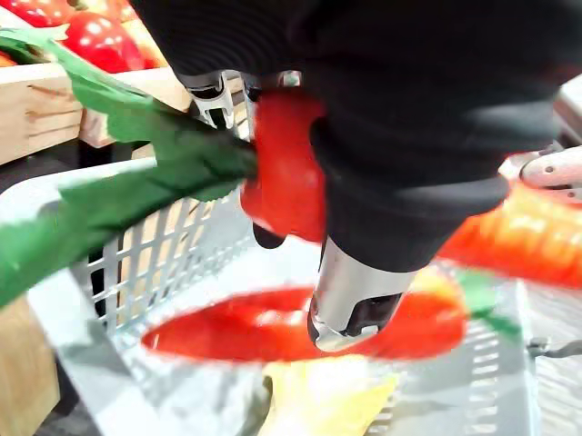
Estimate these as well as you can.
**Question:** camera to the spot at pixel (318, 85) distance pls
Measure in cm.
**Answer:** Estimated at 6.1 centimetres.

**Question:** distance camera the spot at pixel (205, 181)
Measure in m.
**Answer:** Approximately 0.105 metres.

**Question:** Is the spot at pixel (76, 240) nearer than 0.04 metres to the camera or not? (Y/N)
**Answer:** N

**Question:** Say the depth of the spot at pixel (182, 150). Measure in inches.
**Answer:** I'd say 4.1 inches.

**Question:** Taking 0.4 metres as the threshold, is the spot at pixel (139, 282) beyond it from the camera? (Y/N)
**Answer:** N

